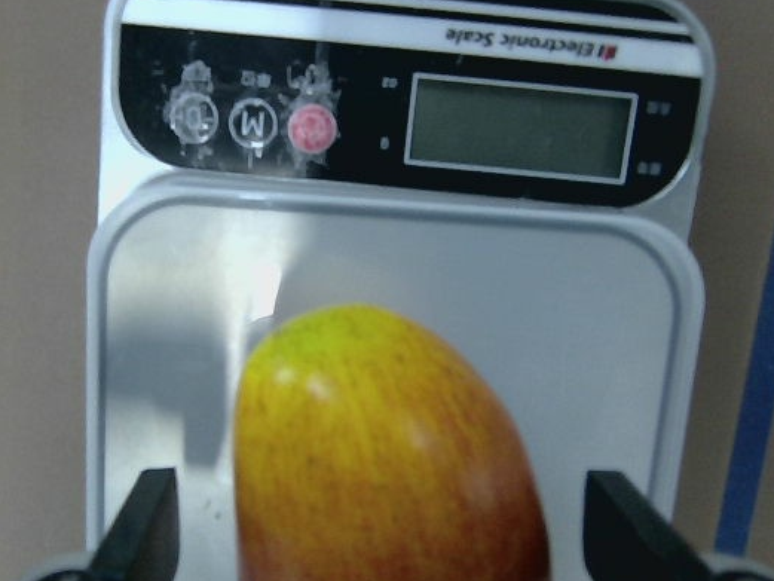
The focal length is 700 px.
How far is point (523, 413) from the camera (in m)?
0.17
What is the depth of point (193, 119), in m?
0.17
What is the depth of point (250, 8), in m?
0.16
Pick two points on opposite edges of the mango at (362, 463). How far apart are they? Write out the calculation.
Actual size ≈ 5.3 cm
Edge pixels: (235, 463), (528, 463)
Size in the image = 528 − 235 = 293 px
